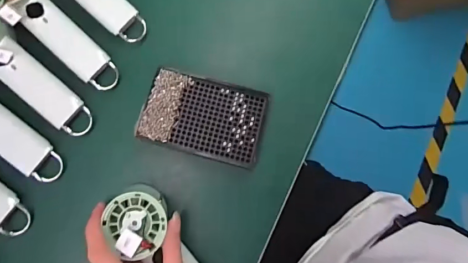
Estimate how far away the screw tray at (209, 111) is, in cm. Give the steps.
Opposite edges: (144, 102), (261, 132)
Actual size ≈ 14.2 cm
Apparent size = √((261 − 144)² + (132 − 102)²) = 121 px
Focal length ≈ 380 px
Distance from the camera = focal length × actual size ÷ apparent size = 380 × 14.2 ÷ 121 = 44.6 cm
